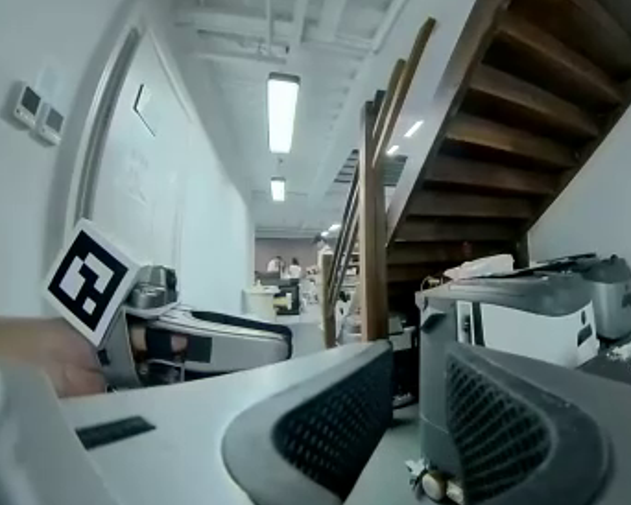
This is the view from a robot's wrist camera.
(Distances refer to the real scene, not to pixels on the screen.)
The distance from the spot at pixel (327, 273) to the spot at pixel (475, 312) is 293 centimetres.
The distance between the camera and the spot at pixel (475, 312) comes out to 86 centimetres.
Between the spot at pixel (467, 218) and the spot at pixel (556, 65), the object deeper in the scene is the spot at pixel (467, 218).
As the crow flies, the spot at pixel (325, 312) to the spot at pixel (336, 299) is 45 centimetres.
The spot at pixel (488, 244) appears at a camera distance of 194 centimetres.
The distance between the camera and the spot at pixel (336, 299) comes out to 348 centimetres.
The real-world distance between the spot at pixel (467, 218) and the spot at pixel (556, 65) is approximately 118 centimetres.
